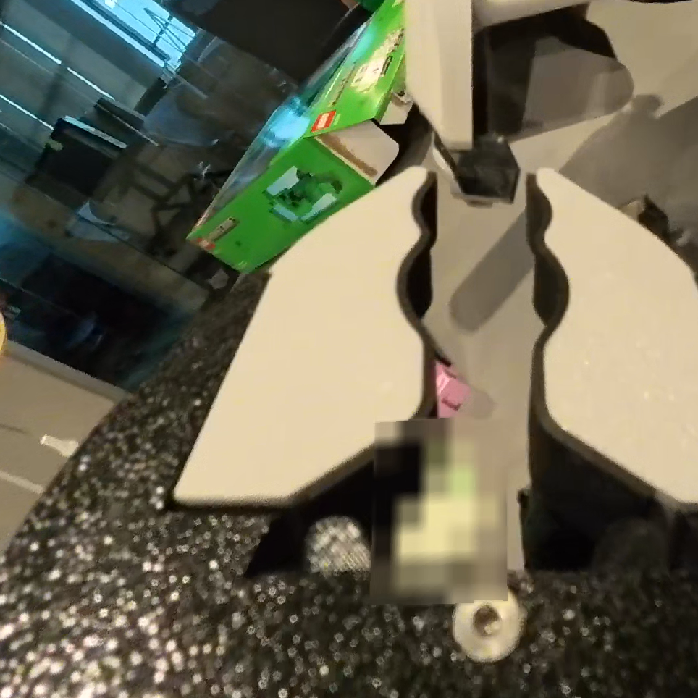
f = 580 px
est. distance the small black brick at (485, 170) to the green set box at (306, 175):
39 cm
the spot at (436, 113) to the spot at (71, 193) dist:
507 cm
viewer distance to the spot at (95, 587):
7 cm
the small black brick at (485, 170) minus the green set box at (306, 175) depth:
-37 cm
